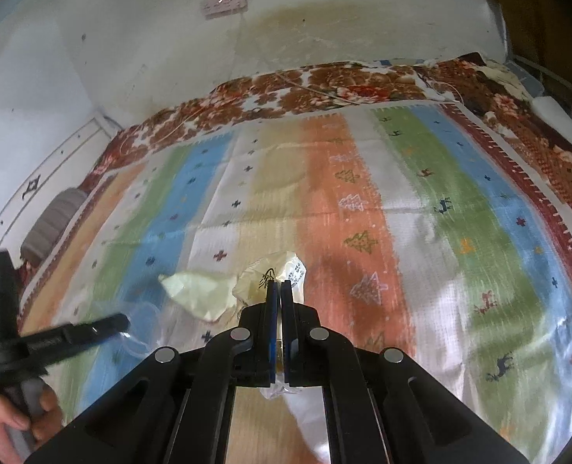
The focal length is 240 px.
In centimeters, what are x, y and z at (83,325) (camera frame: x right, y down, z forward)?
(-16.1, 7.6, 12.9)

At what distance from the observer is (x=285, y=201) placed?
37.6cm

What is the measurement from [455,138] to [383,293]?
422 millimetres

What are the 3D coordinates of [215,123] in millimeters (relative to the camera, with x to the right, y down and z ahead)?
(-240, -377, 744)

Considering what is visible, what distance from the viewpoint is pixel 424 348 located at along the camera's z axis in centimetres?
18.8

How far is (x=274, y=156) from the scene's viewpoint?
0.487 metres

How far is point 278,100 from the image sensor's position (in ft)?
2.417

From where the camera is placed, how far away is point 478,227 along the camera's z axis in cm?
25.8

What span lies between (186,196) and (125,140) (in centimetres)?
85.2

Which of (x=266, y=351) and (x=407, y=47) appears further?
(x=407, y=47)

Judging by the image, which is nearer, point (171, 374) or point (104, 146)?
point (171, 374)

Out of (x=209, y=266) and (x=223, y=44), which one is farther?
(x=223, y=44)

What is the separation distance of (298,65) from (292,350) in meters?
1.011

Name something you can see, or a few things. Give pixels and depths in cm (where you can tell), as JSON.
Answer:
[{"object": "pale yellow bag", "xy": [200, 292], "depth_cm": 24.0}, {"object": "striped mat", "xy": [415, 201], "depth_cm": 31.7}, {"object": "pink power strip", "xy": [224, 0]}]

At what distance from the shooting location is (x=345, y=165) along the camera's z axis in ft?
1.345

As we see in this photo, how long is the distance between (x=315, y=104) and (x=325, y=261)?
575 mm

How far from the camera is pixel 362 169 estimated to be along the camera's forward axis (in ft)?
1.296

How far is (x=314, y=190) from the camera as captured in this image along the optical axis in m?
0.374
